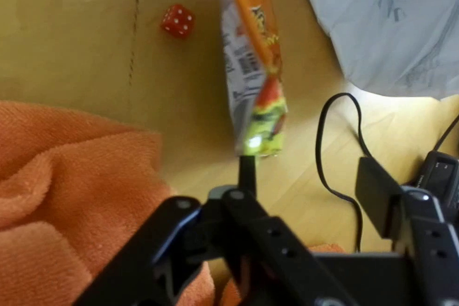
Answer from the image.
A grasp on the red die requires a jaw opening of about 0.019 metres.
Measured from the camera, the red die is 0.218 metres away.
